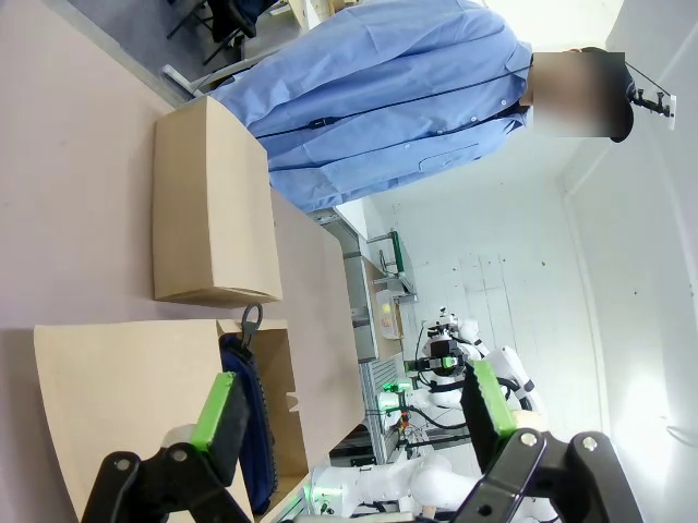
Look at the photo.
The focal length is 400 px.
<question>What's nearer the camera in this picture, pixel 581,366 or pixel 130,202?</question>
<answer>pixel 130,202</answer>
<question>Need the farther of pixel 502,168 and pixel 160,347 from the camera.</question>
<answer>pixel 502,168</answer>
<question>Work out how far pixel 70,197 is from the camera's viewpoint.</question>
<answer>31.0cm</answer>
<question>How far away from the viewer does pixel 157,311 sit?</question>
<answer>41.7cm</answer>
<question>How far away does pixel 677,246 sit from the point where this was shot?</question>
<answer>205.1cm</answer>
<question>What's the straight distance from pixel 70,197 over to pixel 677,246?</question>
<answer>307.5cm</answer>
